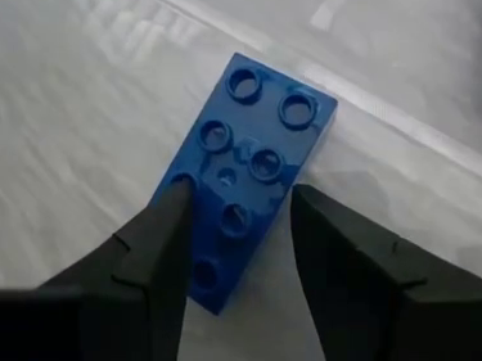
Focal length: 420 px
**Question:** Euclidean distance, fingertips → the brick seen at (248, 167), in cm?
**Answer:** 1

